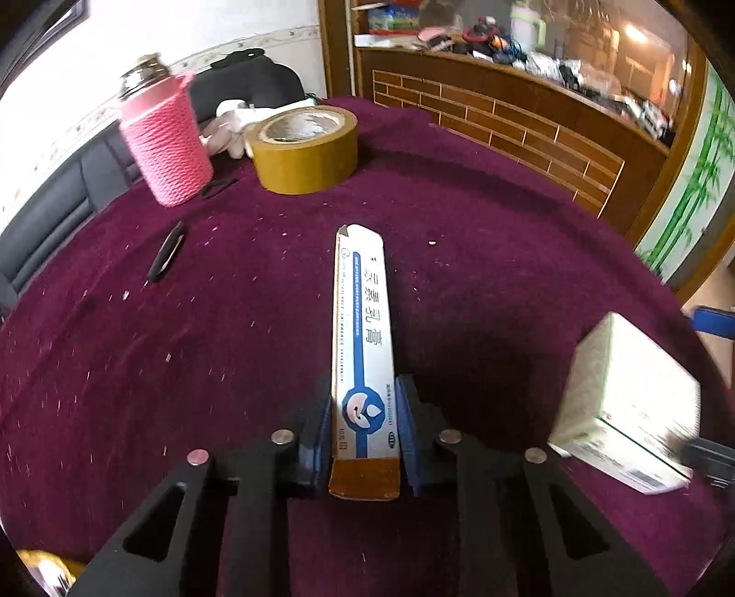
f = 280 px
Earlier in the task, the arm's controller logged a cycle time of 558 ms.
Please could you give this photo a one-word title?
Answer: Grasp
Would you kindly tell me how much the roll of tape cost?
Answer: I can't tell the price of the tape from a photo.
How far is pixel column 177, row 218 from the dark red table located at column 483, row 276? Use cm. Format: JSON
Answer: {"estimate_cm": 29.3}
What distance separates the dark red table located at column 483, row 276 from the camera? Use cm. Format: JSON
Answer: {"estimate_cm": 18.1}
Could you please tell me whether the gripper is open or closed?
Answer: The gripper is closed around an object.
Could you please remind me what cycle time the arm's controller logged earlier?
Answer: 558 ms
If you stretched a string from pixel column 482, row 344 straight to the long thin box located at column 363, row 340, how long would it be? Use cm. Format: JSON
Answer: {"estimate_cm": 7.4}
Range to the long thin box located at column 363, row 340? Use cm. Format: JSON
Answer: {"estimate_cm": 12.6}
